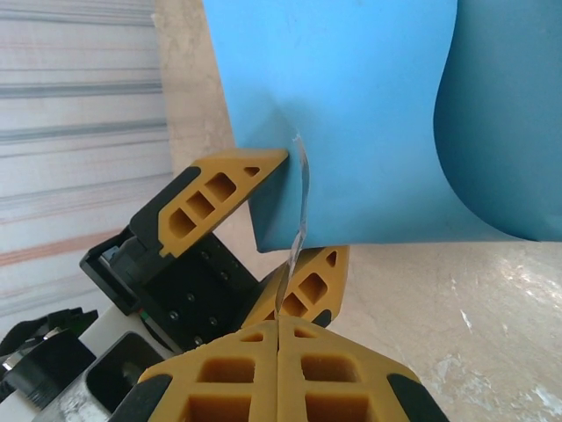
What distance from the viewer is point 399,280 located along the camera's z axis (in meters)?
0.206

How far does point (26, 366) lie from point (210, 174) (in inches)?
3.44

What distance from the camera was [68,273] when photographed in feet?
2.370

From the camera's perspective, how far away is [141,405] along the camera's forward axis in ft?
0.180

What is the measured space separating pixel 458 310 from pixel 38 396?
6.96 inches

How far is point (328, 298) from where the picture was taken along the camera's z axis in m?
0.150

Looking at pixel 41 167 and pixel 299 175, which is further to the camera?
pixel 41 167

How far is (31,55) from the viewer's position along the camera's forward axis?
0.558 m

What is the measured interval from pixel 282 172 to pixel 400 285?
0.105 meters

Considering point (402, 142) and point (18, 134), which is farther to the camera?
point (18, 134)

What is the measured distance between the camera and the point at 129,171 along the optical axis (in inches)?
27.70

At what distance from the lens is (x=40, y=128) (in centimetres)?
60.1

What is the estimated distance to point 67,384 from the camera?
0.330 feet

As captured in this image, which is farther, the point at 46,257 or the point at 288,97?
the point at 46,257

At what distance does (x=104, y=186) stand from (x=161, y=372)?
2.336ft

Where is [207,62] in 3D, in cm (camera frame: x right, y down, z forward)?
(-8.4, -17.2, 40.6)

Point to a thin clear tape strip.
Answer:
[301,198]

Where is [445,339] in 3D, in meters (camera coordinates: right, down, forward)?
(0.090, 0.070, 0.185)
